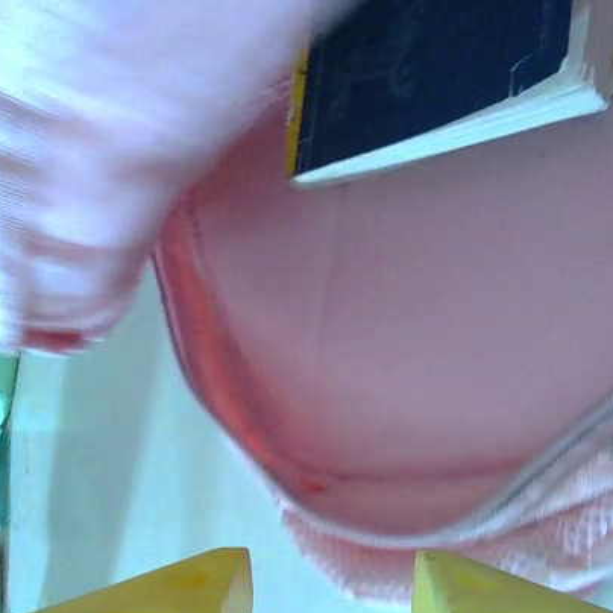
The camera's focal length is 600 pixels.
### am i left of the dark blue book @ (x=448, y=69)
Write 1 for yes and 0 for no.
1

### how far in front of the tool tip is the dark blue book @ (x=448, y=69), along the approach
14.7 cm forward.

